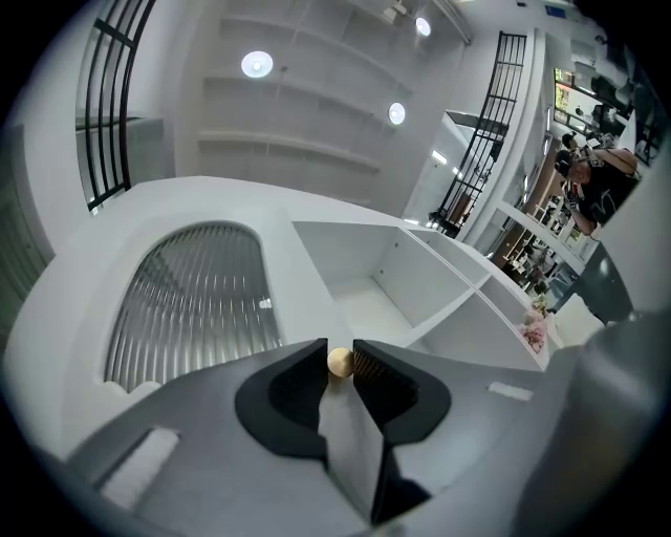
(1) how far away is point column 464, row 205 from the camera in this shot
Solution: About 316.4 centimeters from the camera.
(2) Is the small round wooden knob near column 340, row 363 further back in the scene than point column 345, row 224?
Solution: No
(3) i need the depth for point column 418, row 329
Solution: I'd estimate 19.5 centimeters.
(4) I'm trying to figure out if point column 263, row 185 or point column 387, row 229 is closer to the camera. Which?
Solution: Should be point column 387, row 229.
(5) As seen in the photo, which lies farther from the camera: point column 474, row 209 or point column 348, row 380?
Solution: Point column 474, row 209 lies farther out.
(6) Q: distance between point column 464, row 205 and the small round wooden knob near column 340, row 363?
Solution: 468.5 centimeters
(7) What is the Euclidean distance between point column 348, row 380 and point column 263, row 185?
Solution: roughly 165.4 centimeters
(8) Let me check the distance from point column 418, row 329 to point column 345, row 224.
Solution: I'd say 30.7 centimeters.
